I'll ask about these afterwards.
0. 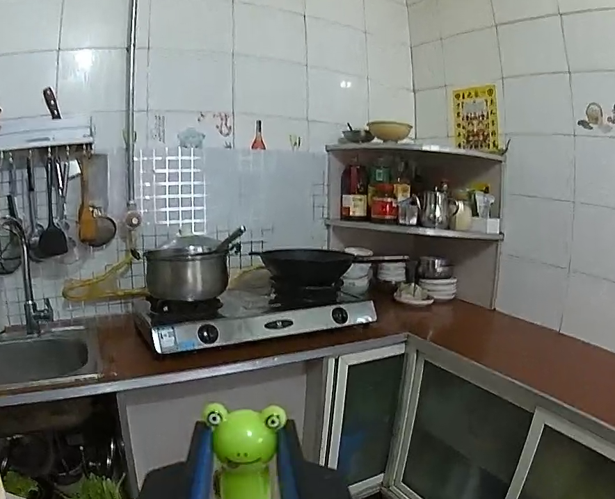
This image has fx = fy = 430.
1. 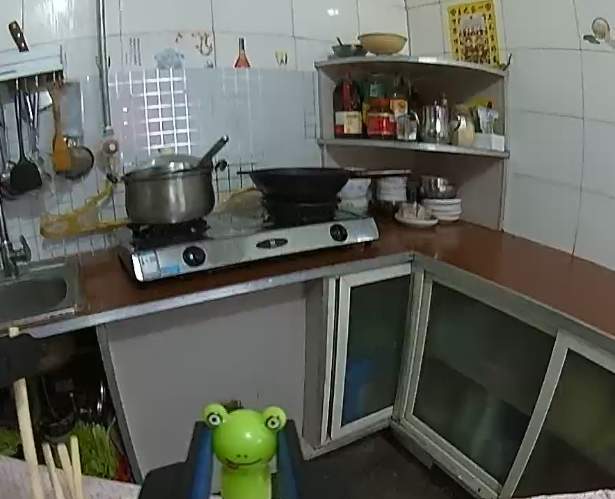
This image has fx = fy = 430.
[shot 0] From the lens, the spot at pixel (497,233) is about 1.65 m away.
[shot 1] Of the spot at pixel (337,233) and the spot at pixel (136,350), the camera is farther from the spot at pixel (337,233).
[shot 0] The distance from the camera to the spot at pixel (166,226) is 1.49 m.
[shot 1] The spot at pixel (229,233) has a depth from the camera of 1.09 m.
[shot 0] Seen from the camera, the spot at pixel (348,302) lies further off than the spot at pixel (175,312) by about 0.19 m.
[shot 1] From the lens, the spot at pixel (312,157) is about 1.73 m away.
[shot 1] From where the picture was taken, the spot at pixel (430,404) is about 1.34 m away.
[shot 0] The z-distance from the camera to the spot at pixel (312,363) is 1.24 m.
